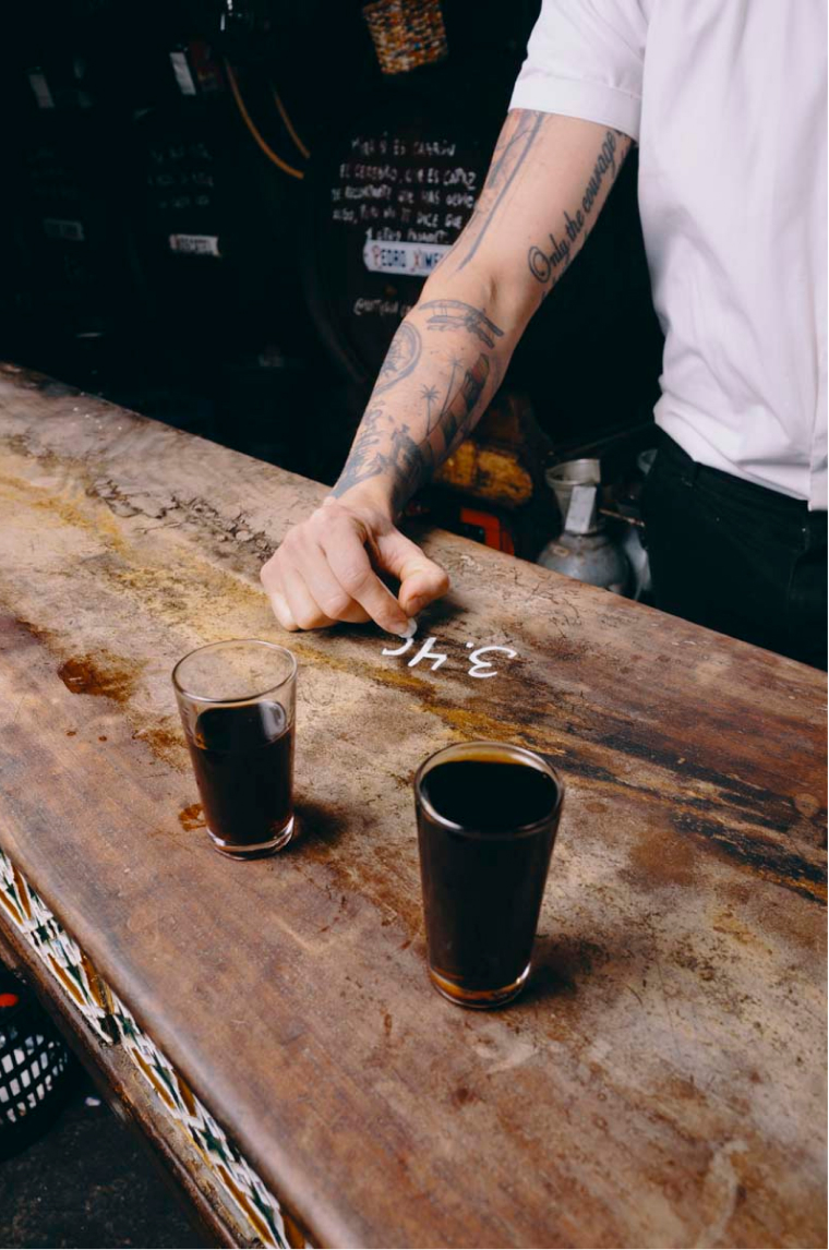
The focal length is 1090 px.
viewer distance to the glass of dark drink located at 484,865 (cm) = 50
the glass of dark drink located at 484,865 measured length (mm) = 125
